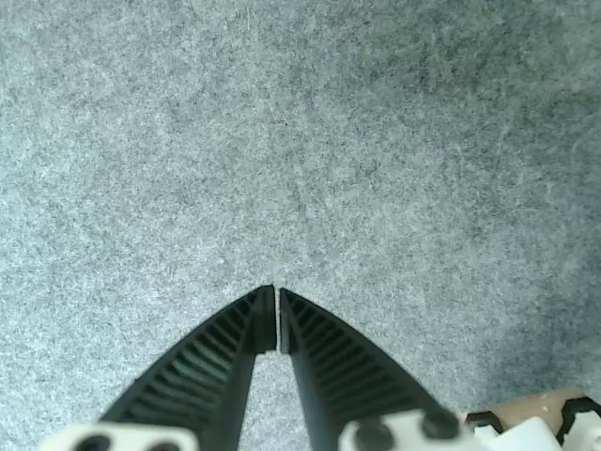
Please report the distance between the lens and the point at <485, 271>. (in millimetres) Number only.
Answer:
233
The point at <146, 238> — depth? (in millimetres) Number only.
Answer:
259
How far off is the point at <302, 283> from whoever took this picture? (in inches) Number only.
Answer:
9.9
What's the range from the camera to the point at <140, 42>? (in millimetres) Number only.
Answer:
233
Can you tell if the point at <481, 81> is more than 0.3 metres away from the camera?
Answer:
No.
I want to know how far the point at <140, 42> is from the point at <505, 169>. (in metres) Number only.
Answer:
0.207
